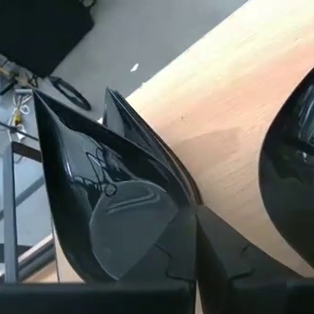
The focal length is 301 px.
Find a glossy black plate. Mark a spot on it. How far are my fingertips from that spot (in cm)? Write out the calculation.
Where the fingertips would meet: at (195, 219), depth ≈ 10.9 cm
Glossy black plate: at (104, 199), depth ≈ 13.0 cm
Ahead = object depth - fingertip depth = 13.0 - 10.9 = 2.1 cm
Right of the fingertips ≈ -3.8 cm
Down from the fingertips ≈ -0.5 cm
Distance = sqrt(ahead^2 + right^2 + down^2) = sqrt(2.1^2 + (-3.8)^2 + (-0.5)^2) = 4.4 cm
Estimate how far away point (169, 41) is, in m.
1.636
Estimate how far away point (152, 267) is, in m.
0.063
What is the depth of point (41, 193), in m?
1.856
